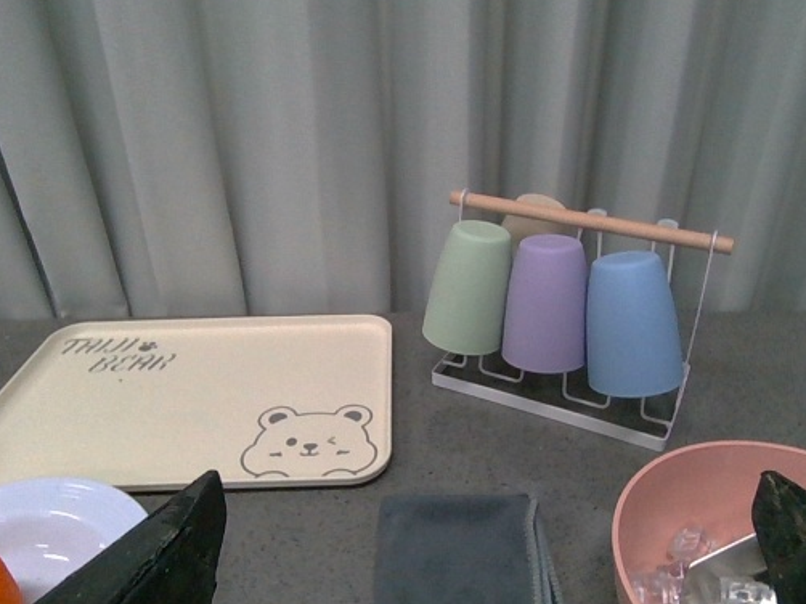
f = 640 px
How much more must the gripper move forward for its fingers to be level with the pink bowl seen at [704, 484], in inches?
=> Around 10in to go.
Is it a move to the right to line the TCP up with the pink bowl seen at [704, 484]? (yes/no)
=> yes
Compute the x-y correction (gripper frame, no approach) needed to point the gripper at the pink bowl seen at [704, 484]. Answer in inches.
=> You'd move 7in to the right and 9in down.
